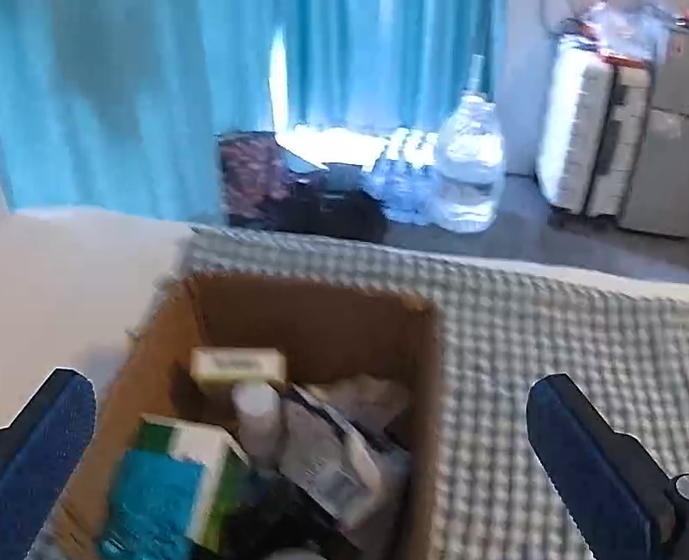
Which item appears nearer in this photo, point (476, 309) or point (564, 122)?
point (476, 309)

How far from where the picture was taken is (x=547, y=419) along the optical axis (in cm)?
10.1

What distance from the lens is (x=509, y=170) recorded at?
7.059ft

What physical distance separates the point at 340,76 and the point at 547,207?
1017 mm

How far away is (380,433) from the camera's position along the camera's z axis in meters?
0.440

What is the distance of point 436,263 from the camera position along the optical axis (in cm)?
61.2

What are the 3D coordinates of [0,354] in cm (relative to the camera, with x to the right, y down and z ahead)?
(-38.8, 9.5, 50.4)

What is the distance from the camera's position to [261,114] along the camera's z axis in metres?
2.030

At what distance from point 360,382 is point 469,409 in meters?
0.117

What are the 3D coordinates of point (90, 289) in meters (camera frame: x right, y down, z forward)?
(-0.312, 0.017, 0.597)

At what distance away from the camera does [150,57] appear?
1.079 m

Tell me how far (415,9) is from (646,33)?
3.006 ft

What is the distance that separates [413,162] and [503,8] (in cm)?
74.5

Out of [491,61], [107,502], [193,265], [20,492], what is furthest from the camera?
[491,61]

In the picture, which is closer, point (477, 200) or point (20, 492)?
point (20, 492)

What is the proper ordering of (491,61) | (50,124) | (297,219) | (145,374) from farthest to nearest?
(491,61)
(297,219)
(50,124)
(145,374)

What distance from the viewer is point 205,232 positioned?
65.7 cm

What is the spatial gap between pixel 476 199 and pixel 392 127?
26.23 inches

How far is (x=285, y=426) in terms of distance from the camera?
1.339 feet

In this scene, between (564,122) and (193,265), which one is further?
(564,122)

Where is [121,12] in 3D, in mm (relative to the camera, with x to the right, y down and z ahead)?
(-458, -546, 914)

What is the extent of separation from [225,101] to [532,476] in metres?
1.661

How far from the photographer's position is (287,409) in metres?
0.406
